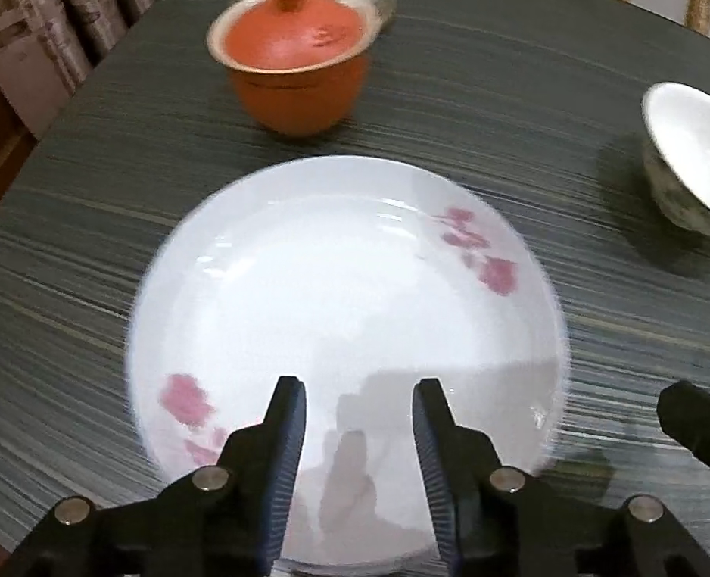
Q: Check whether the distance from the camera to the surface at (594, 141) is below 200 mm.
A: nope
Q: I'd like to know which is nearer the camera: the surface at (571, 116) or the surface at (1, 243).
A: surface at (1, 243)
Q: Estimate the distance that separates the surface at (141, 270) and the surface at (571, 116). (in mm) No need to be exact. Leave out the unit.
A: 293
Q: Can you tell if the surface at (79, 185) is more than 100 mm away from the camera?
A: yep
Q: The surface at (157, 90) vs the surface at (141, 270): is the first one farther from the camera?
A: yep
Q: So how far is the surface at (1, 243) from the surface at (157, 90), in mm? No need to be exact. Leave out the unit.
A: 156
Q: Please report the distance between the lens and the surface at (174, 167). (in mm) No need to be exact. Leave out the unit.
A: 263
